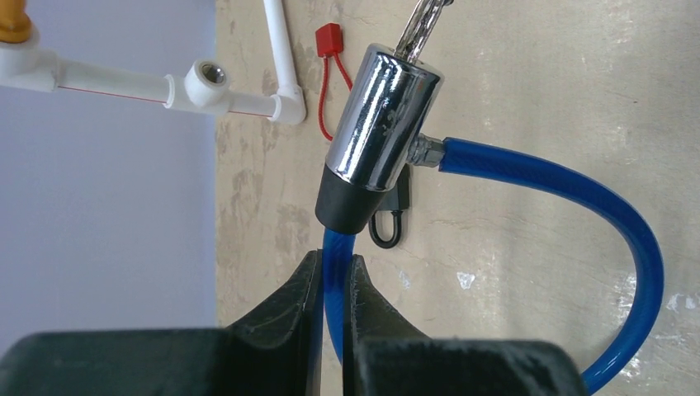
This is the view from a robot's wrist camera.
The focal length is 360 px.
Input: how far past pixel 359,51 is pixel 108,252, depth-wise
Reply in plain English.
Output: How much farther pixel 108,252 is than pixel 359,51 from the camera: 182 millimetres.
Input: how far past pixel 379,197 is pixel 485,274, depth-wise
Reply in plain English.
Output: How much farther pixel 485,274 is than pixel 379,197 from the camera: 193 millimetres.
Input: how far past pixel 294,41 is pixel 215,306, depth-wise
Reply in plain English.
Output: How much farther pixel 215,306 is than pixel 294,41 from the camera: 198 millimetres.
